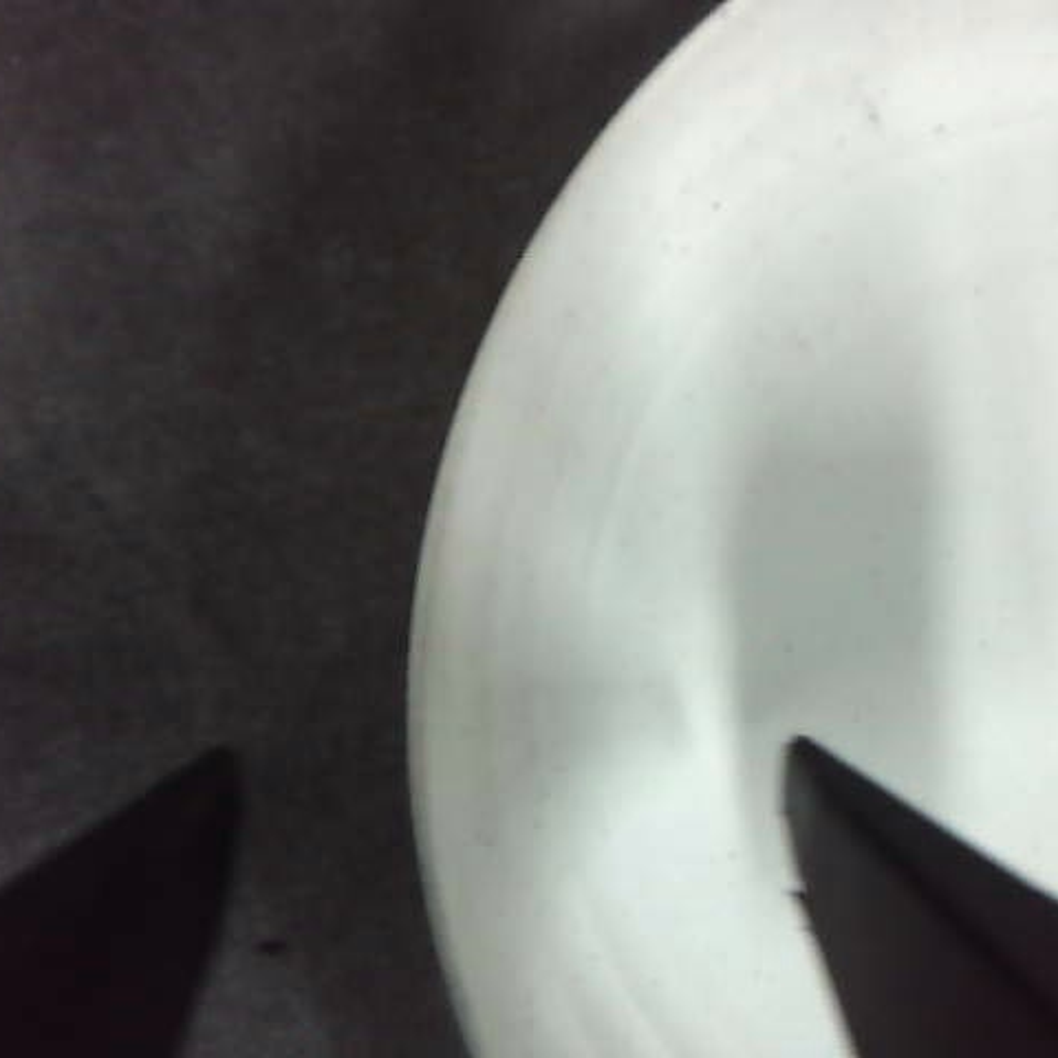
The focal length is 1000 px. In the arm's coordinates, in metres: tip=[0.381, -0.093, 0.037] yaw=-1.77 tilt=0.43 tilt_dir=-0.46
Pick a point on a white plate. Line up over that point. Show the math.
White plate: at (823, 452)
Going straight down, the gripper lands at: (522, 770)
Error right in the image ≈ 0.043 m
Error up in the image ≈ 0.040 m
Image right, in the arm's axes = (cos(yaw), sin(yaw)) = (cos(-1.77), sin(-1.77)) = (-0.198, -0.980)
Image up, in the arm's axes = (-sin(yaw), cos(yaw)) = (0.980, -0.198)
Move = error right × image right + error up × image up = 0.043 × (-0.198, -0.980) + 0.040 × (0.980, -0.198) = (0.031, -0.050) m
Goal = tip + move = (0.381, -0.093) + (0.031, -0.050) = (0.412, -0.143) m
Distance to move = √(0.031² + (-0.050)²) = 0.059 m
Already lined up (within 0.02 m)? 0.059 ≥ 0.02, so no
